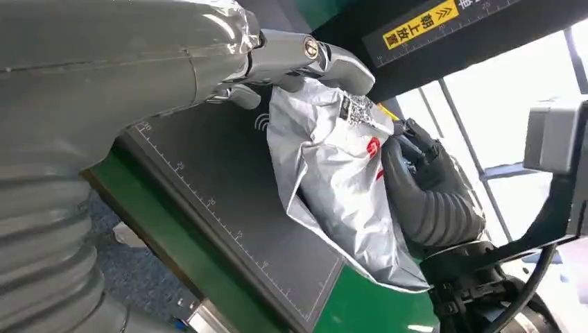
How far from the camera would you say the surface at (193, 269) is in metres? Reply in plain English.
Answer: The camera is 0.320 meters from the surface at (193, 269).
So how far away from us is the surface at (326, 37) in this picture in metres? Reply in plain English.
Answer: 0.463 meters from the camera.
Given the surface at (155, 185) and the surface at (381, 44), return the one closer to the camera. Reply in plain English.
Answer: Should be the surface at (155, 185).
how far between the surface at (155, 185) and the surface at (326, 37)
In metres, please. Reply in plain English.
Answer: ~0.335 meters
